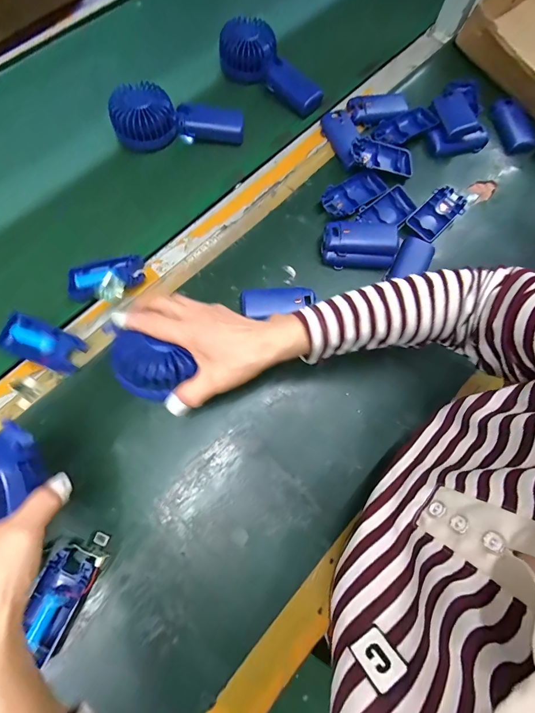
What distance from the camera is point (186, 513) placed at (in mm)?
359

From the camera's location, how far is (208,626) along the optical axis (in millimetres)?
333

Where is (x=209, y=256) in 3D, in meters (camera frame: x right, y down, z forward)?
(-0.074, -0.130, 0.440)

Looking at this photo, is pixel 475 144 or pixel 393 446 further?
pixel 475 144

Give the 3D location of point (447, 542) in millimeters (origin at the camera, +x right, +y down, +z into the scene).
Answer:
(120, 124, 225)

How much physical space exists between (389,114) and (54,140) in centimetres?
50.2

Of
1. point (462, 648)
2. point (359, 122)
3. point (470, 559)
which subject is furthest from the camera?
point (359, 122)

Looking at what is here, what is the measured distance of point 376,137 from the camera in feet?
1.66

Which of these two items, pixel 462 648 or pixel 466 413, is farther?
pixel 466 413

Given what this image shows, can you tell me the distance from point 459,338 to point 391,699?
28.3cm

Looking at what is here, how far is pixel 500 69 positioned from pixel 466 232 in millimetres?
358

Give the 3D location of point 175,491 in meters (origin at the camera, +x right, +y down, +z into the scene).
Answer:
(-0.098, 0.145, 0.365)

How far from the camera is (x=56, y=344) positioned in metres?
0.38

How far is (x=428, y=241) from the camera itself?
1.495ft

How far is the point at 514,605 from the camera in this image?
175 mm

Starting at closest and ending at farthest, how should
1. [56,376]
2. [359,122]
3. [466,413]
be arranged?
1. [466,413]
2. [56,376]
3. [359,122]

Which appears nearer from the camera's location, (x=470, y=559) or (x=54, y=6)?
(x=470, y=559)

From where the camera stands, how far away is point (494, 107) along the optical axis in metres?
0.55

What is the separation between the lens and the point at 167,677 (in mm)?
324

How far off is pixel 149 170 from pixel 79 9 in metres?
0.31

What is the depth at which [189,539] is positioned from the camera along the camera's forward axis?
13.91 inches

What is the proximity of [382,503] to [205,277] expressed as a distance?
319mm
